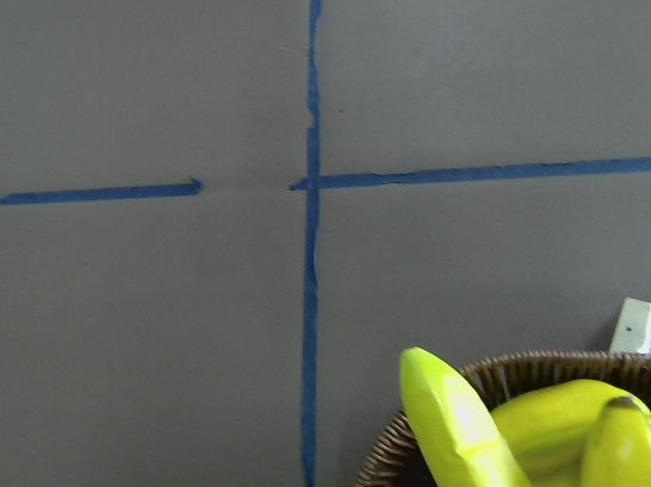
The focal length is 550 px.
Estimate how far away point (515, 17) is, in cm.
41.8
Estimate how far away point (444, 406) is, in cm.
27.0
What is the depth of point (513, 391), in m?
0.33
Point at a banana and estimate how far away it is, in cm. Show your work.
Location: (471, 462)
Endpoints: (422, 451), (488, 413)
Apparent size = √((488 − 422)² + (451 − 413)²) = 76 px
True size ≈ 3.8 cm
Distance = focal length × true size ÷ apparent size = 550 × 3.8 ÷ 76 = 27.5 cm
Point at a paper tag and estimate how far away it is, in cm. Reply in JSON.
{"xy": [646, 325], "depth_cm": 34.1}
